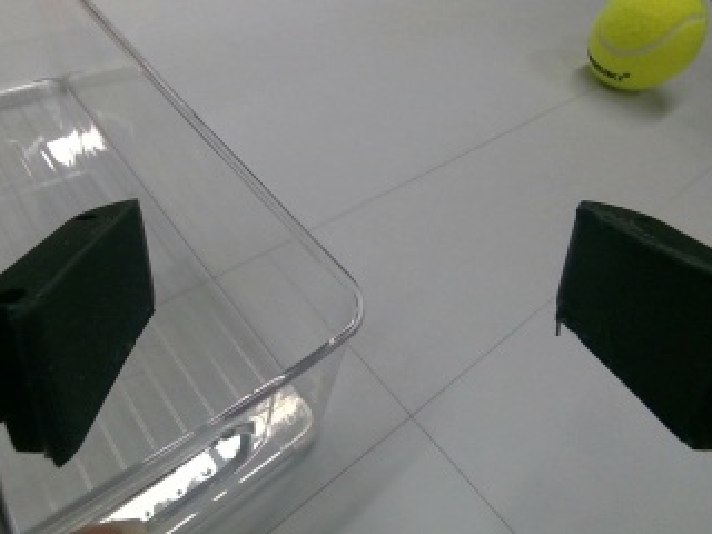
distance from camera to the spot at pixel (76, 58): 0.27 m.
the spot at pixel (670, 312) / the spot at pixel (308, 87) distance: 0.26 m.
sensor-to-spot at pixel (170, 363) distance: 0.17 m.
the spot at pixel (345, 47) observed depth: 0.34 m.
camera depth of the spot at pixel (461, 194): 0.26 m.
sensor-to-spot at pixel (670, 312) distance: 0.07 m.
